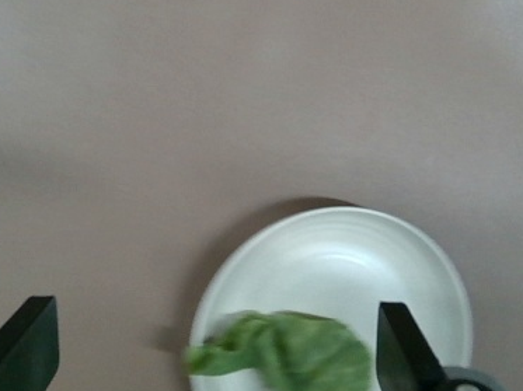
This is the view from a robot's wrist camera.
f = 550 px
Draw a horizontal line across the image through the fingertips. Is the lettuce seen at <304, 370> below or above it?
The lettuce seen at <304, 370> appears below the fingertips in the image.
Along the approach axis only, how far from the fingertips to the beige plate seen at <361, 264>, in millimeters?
About 219 mm along the axis.
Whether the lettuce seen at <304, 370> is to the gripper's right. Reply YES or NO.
YES
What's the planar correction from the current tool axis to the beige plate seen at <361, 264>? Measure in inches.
Move 3.4 in to the right and 2.3 in down.
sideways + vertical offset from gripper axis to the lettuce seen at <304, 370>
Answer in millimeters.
In gripper coordinates, pointing the fingers straight at the lettuce seen at <304, 370> calls for a shift of 46 mm to the right and 127 mm down.
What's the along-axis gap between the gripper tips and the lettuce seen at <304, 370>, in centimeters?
Approximately 20.0 cm.
